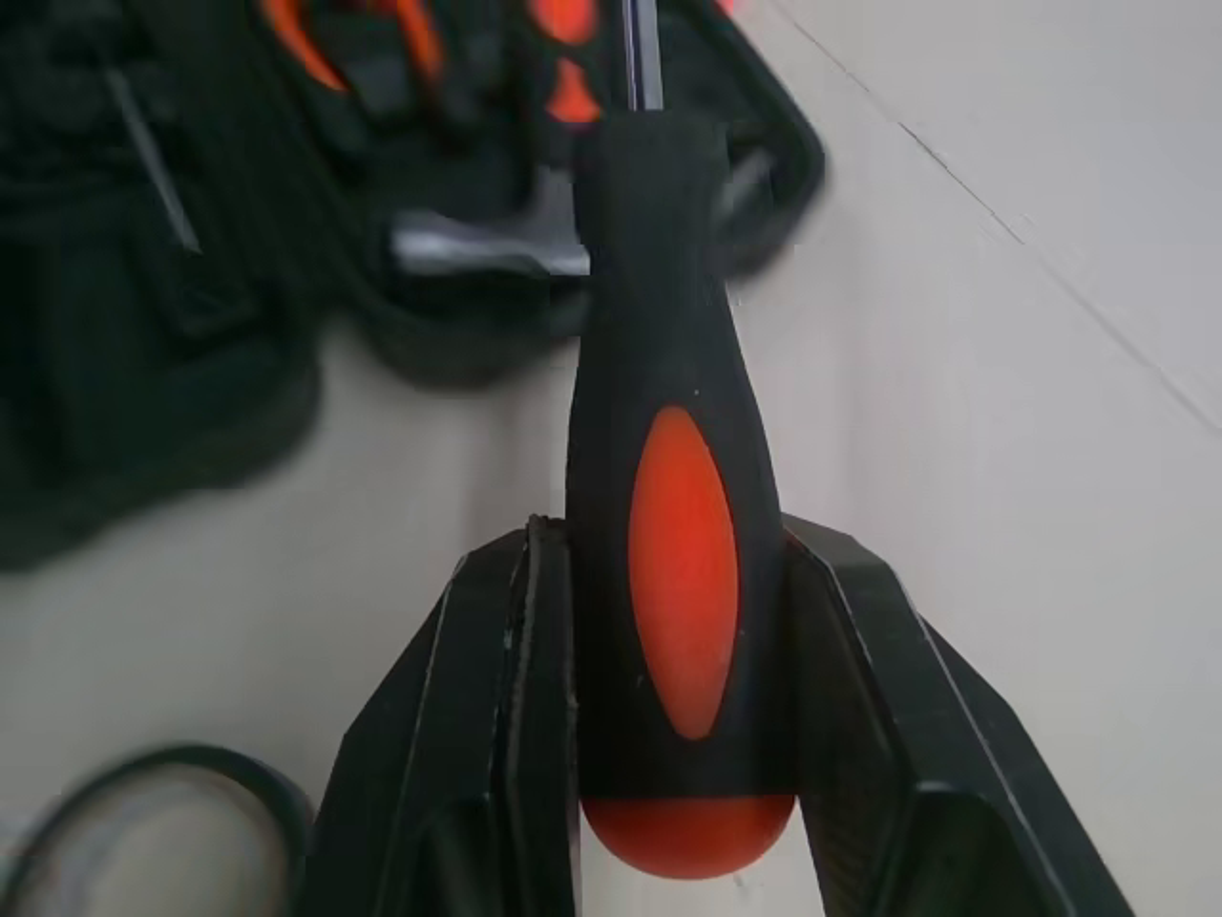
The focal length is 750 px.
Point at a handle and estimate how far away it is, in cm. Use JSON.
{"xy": [676, 478], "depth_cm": 7.7}
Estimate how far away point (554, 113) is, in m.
0.209
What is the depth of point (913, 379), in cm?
22.2
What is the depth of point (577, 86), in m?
0.212
